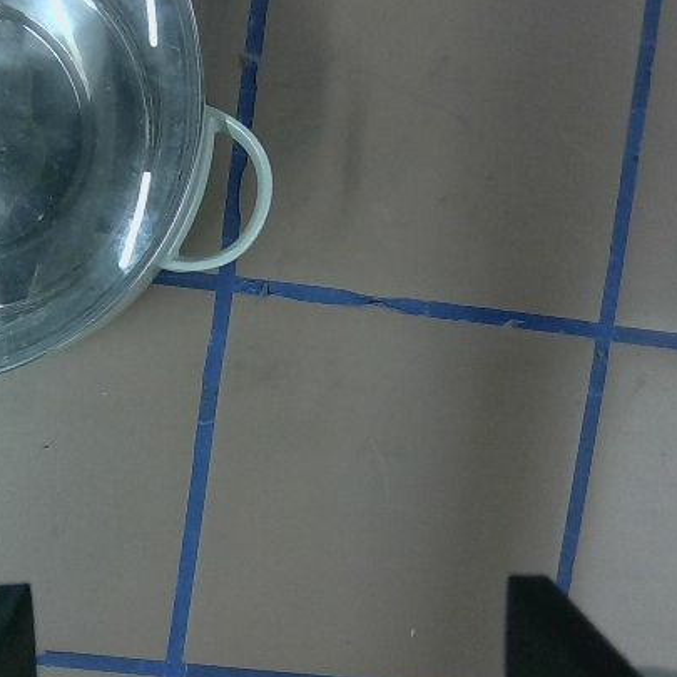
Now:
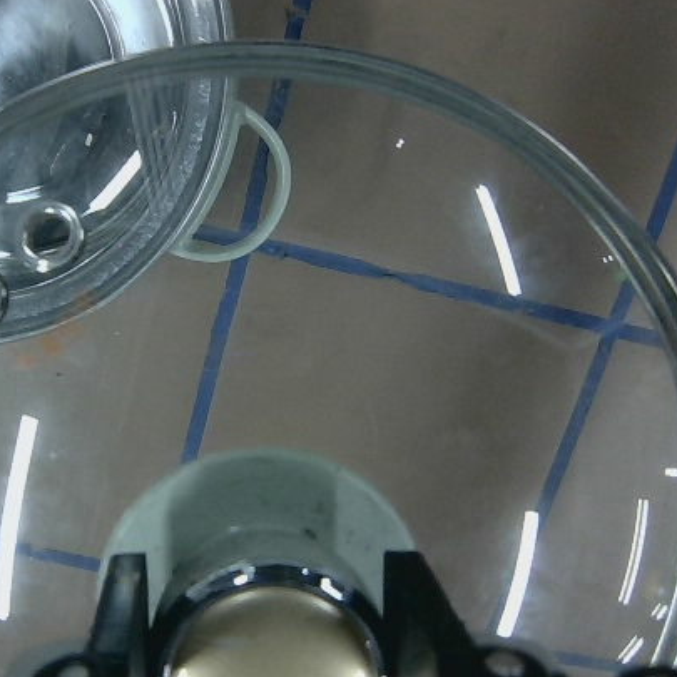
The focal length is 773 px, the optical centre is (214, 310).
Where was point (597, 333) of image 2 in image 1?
[591, 338]
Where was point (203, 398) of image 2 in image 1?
[200, 456]
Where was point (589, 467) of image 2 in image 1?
[610, 483]
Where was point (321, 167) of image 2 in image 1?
[293, 201]
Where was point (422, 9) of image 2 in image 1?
[367, 44]
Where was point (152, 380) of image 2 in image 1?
[145, 441]
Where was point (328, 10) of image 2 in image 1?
[280, 53]
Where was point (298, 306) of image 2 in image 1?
[288, 344]
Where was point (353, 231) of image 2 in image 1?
[333, 261]
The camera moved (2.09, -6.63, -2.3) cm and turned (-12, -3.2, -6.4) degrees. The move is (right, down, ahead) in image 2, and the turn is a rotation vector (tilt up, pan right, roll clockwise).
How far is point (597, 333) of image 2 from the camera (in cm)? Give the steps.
Same point in image 1: (591, 338)
Lens distortion: small
Corrected for the turn = (591, 338) rotated by (12, 3.2, 6.4) degrees = (653, 220)
Shift in y = 220 - 333 = -113 px
Pixels from centre = 220 - 310 = -90 px
Depth = (focal length * move down - pixels from centre * move ahead) / shift = (773 * (-6.63) - (-90) * (-2.3)) / (-113) = (-5124.99 - 207) / (-113) = -5331.99 / (-113) = 47.2 cm
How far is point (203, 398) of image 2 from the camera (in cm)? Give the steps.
Same point in image 1: (200, 456)
Lens distortion: small
Corrected for the turn = (200, 456) rotated by (12, 3.2, 6.4) degrees = (236, 293)
Shift in y = 293 - 398 = -105 px
Pixels from centre = 293 - 310 = -17 px
Depth = (focal length * move down - pixels from centre * move ahead) / shift = (773 * (-6.63) - (-17) * (-2.3)) / (-105) = (-5124.99 - 39.1) / (-105) = -5164.09 / (-105) = 49.2 cm
